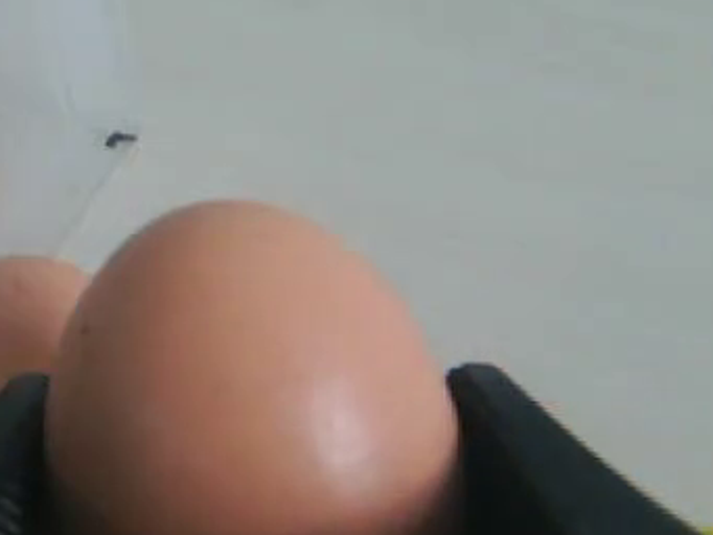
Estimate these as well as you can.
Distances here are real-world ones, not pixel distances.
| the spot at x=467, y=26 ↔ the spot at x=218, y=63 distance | 7.8 centimeters |
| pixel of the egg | x=254, y=431 |
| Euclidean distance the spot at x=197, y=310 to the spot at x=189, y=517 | 1.8 centimeters |
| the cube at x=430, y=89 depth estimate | can't see any cube |
